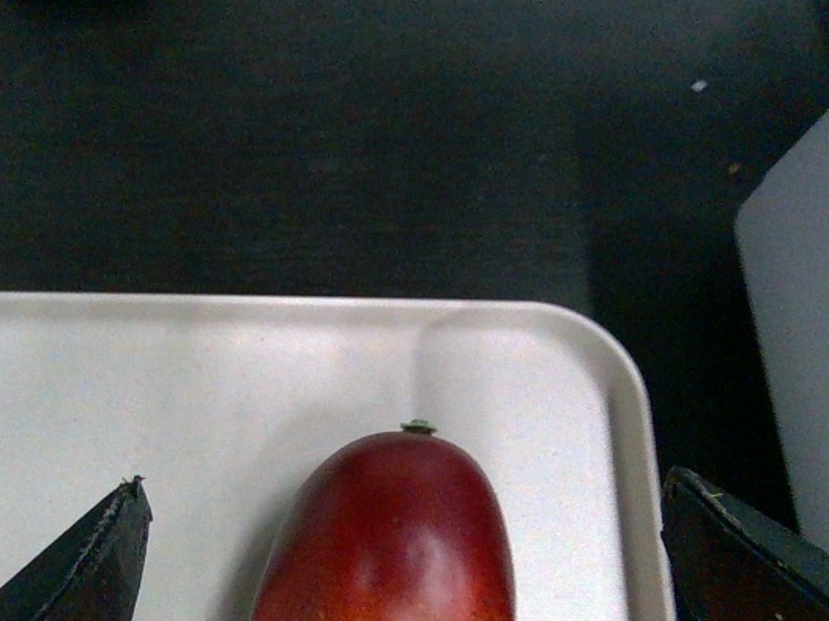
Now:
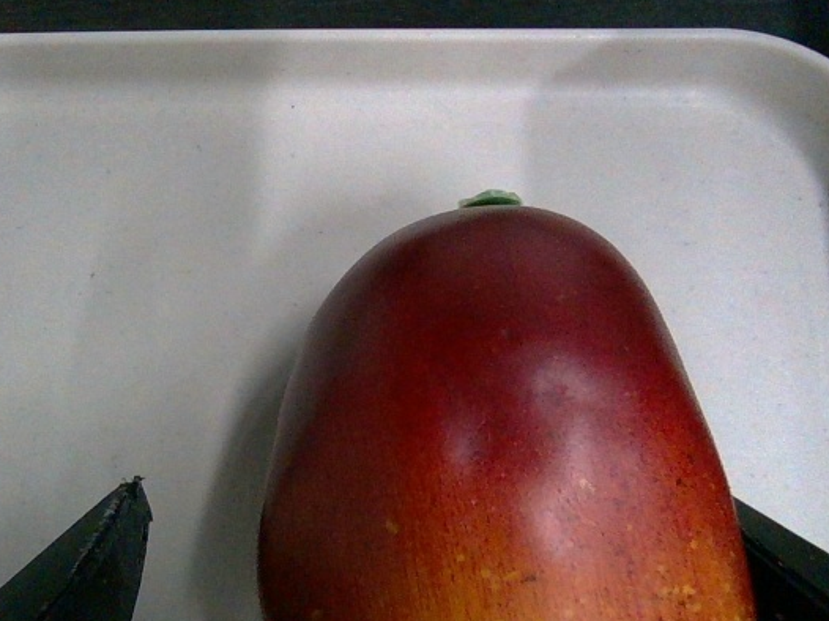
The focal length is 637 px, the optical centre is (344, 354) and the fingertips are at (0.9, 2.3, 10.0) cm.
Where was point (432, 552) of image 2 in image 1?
out of view
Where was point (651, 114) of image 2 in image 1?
[495, 350]
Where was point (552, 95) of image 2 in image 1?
[430, 336]
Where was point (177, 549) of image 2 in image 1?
[204, 613]
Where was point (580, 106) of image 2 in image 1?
[449, 344]
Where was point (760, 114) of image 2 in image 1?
[562, 351]
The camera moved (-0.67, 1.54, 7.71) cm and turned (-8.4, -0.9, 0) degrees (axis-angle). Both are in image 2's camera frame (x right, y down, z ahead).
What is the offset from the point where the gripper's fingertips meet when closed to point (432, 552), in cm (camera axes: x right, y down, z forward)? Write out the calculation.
Same point in image 1: out of view, so can't triangulate
Estimated depth ~ 6.6 cm
Right of the camera = (x - centre x) * depth / focal length = (432 - 344) * 6.6 / 637 = 0.9 cm
Down from the camera = (y - centre y) * depth / focal length = (552 - 354) * 6.6 / 637 = 2.1 cm
Offset = (right, down, depth) - fingertips = (0.9, 2.1, 6.6) - (0.9, 2.3, 10.0) = (0.0, -0.2, -3.4) cm
Would the fingertips close on that exact spot? no
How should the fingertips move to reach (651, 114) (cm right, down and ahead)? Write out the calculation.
Same point in image 1: (495, 350)
Lens distortion: small
Without the rotation = (495, 350) rotated by (8.4, 0.9, 0) degrees = (507, 256)
Parallax in x = 507 - 651 = -144 px
Pixels from centre = 507 - 344 = 163 px
Depth = (focal length * move right - pixels from centre * move ahead) / parallax = (637 * (-0.67) - 163 * 7.71) / (-144) = (-426.79 - 1256.73) / (-144) = -1683.52 / (-144) = 11.7 cm
Right of the camera = (x - centre x) * depth / focal length = (651 - 344) * 11.7 / 637 = 5.6 cm
Down from the camera = (y - centre y) * depth / focal length = (114 - 354) * 11.7 / 637 = -4.4 cm
Offset = (right, down, depth) - fingertips = (5.6, -4.4, 11.7) - (0.9, 2.3, 10.0) = (4.7, -6.7, 1.7) cm
Would the fingertips close on that exact spot? no
